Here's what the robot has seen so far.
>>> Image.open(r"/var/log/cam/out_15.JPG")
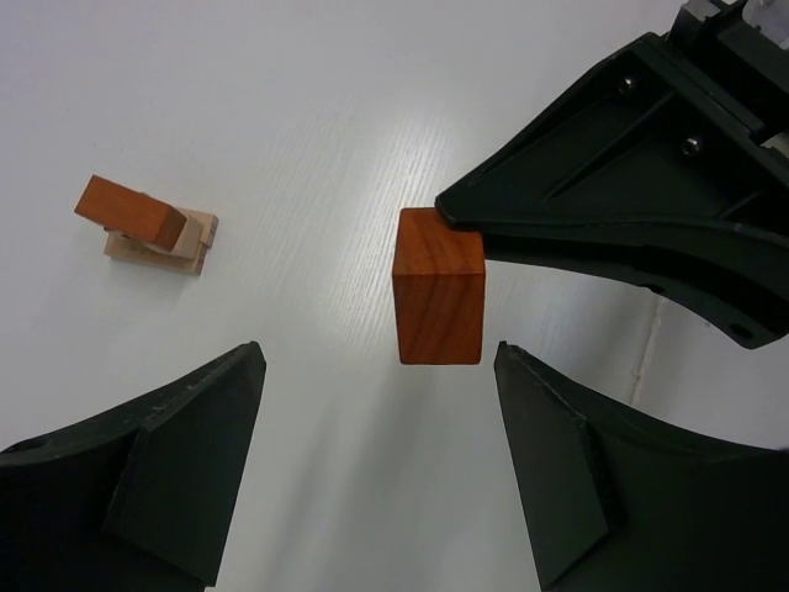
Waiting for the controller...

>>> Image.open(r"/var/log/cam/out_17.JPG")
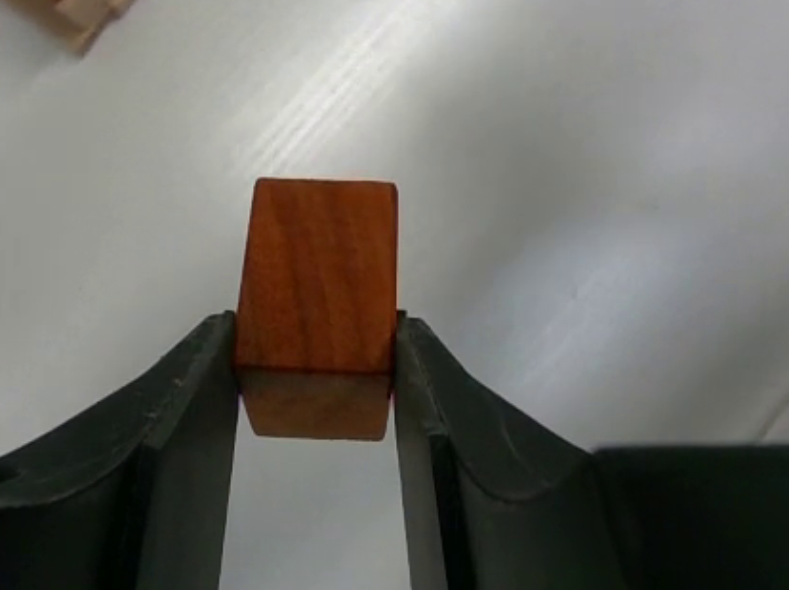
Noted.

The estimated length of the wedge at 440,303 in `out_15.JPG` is 5.4 cm.
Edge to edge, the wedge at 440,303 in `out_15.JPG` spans 2.9 cm.
